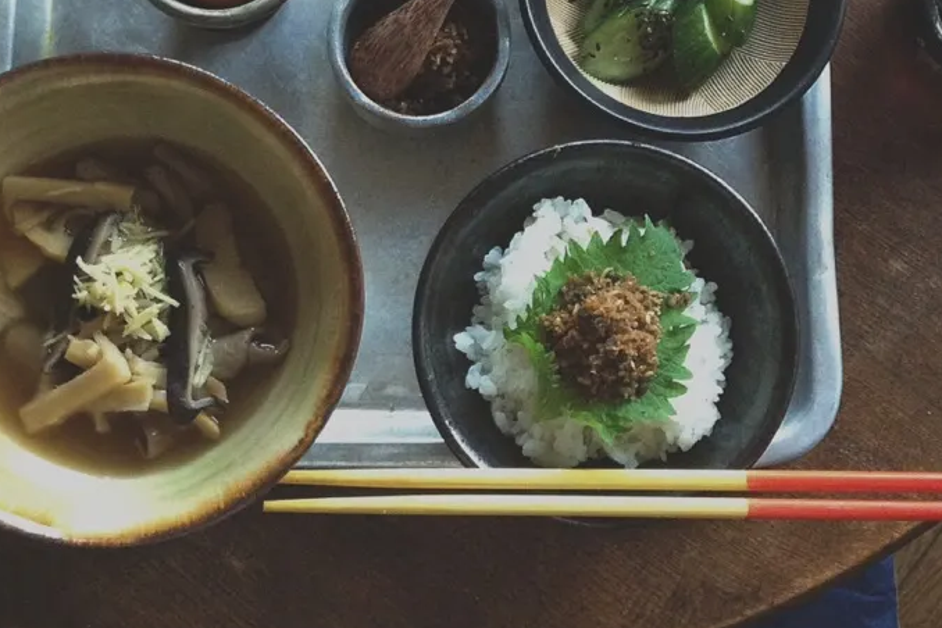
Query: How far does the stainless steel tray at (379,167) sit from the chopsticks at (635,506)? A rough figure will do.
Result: approx. 15 cm
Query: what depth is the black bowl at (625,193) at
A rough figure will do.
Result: approx. 65 cm
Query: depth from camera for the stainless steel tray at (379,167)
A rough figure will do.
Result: approx. 67 cm
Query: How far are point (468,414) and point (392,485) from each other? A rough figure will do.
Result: approx. 4 cm
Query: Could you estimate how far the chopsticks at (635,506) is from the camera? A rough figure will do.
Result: approx. 59 cm
